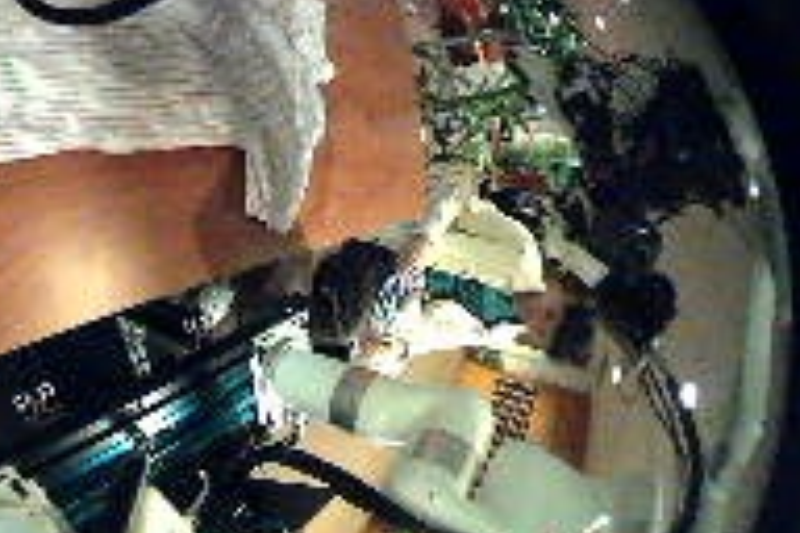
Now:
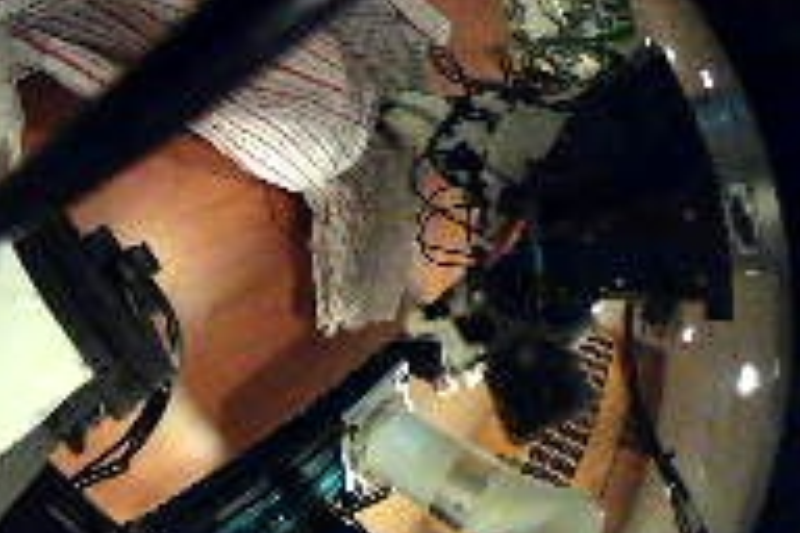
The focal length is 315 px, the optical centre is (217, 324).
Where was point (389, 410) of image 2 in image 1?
[292, 344]
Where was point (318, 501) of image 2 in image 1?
[234, 425]
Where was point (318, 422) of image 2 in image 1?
[234, 341]
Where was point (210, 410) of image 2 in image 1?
[160, 246]
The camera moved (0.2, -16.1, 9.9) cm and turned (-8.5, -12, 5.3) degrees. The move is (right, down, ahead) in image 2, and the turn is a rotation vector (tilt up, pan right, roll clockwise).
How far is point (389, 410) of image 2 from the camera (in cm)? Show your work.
In image 1: (292, 344)
Lens distortion: too large to triangulate
Estimated depth ≈ 35.8 cm
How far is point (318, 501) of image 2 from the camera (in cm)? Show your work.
In image 1: (234, 425)
Lens distortion: too large to triangulate
Estimated depth ≈ 38.1 cm
